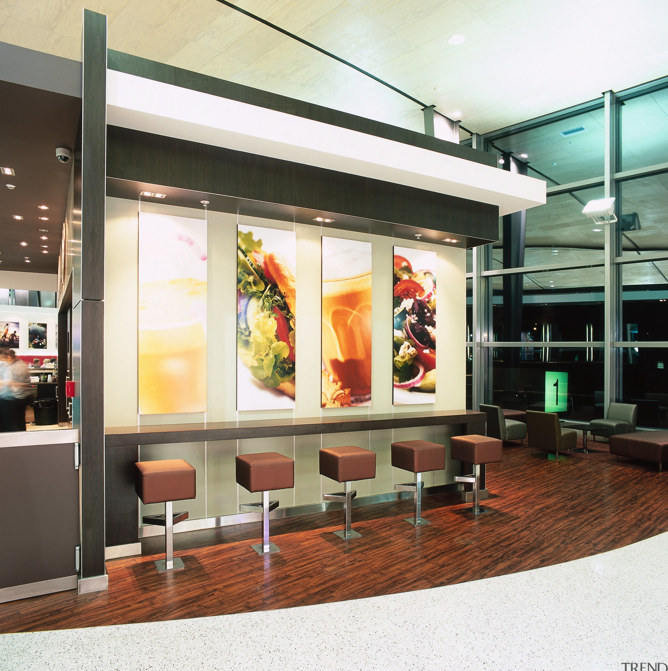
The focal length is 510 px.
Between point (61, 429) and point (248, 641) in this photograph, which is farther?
point (61, 429)

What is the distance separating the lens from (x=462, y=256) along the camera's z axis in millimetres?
6355

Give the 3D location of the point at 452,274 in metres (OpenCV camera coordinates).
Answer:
(1.47, -0.76, 6.26)

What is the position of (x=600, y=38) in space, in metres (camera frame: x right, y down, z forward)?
(3.48, -3.86, 6.58)

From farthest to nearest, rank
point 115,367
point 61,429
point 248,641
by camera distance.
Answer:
point 115,367
point 61,429
point 248,641

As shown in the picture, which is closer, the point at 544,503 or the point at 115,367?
the point at 115,367

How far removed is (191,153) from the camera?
405cm

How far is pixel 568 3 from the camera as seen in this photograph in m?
5.78

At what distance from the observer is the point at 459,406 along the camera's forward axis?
20.6 feet

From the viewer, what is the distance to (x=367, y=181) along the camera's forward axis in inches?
194

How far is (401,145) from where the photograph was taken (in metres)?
4.80

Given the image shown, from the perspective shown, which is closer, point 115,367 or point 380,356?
point 115,367

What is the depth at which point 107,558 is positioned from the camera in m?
3.83

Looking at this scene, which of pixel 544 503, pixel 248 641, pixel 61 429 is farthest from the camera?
pixel 544 503

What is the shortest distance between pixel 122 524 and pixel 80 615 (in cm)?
102

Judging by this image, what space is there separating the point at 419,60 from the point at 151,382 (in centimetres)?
561

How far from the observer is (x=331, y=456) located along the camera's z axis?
14.4 feet

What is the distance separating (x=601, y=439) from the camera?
918cm

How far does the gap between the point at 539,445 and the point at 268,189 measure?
6.21 metres

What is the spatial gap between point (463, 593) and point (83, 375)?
255cm

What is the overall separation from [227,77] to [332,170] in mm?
3568

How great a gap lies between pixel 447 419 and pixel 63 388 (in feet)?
20.8

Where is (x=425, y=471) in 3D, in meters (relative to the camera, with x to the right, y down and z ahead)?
(0.84, 1.26, 4.71)
